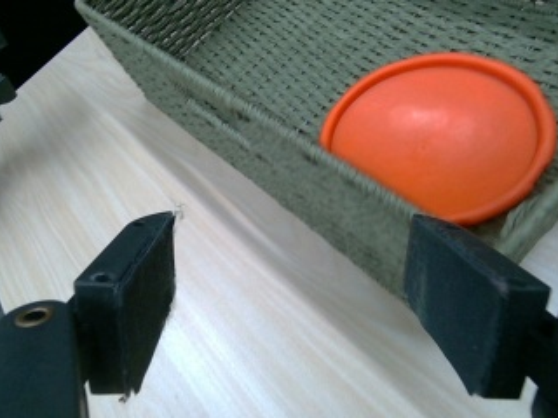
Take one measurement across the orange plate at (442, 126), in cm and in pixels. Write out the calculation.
Actual size ≈ 14.2 cm
Edges: (366, 74), (536, 181)
Size in pixels = √((536 − 366)² + (181 − 74)²) = 201 px
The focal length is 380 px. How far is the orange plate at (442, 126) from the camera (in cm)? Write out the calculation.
Distance from the camera = focal length × actual size ÷ size in pixels = 380 × 14.2 ÷ 201 = 26.8 cm
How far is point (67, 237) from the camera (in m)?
0.379
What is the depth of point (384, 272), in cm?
22.4
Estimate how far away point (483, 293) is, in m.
0.071
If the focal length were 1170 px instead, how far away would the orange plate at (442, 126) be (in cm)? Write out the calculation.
Distance from the camera = focal length × actual size ÷ size in pixels = 1170 × 14.2 ÷ 201 = 82.7 cm
